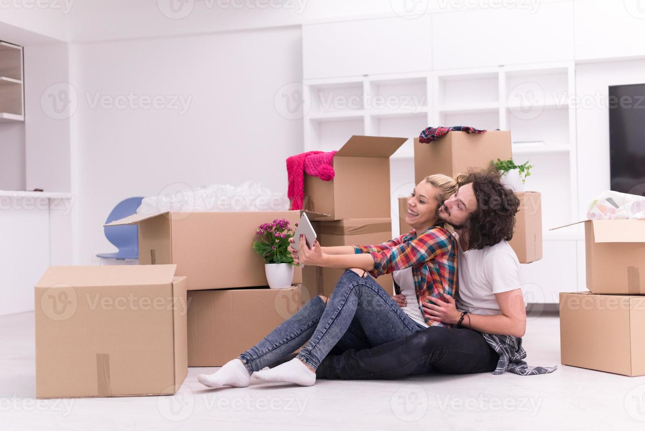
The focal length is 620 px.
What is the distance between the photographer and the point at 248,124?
4598mm

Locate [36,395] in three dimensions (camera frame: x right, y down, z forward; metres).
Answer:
(-0.90, 0.57, 1.96)

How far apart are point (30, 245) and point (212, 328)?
8.59ft

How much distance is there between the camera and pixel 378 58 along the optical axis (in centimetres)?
415

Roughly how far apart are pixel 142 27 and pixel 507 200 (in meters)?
3.64

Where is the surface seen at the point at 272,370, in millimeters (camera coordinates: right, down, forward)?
(-156, 482, 1938)

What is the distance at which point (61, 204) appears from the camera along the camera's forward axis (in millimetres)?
4727

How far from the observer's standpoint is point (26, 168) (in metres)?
4.93

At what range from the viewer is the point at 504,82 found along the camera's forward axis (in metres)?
3.93

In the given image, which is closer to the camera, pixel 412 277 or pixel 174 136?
pixel 412 277

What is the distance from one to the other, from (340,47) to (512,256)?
258 centimetres

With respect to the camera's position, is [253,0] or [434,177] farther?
[253,0]

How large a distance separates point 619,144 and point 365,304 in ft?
8.54

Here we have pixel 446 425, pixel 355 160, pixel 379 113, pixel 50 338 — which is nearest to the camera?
pixel 446 425

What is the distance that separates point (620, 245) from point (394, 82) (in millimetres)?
2343

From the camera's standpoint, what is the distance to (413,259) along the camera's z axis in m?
2.03

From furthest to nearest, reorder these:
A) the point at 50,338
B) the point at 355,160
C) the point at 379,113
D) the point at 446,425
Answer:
the point at 379,113 → the point at 355,160 → the point at 50,338 → the point at 446,425

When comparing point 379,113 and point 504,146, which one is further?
point 379,113

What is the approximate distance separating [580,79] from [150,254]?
9.49ft

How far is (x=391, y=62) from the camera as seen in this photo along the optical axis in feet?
13.5

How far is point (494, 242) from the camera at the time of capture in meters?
2.01

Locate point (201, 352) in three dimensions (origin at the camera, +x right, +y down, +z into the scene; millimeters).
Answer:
(-468, 530, 2406)

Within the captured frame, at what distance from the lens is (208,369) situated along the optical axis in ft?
7.76
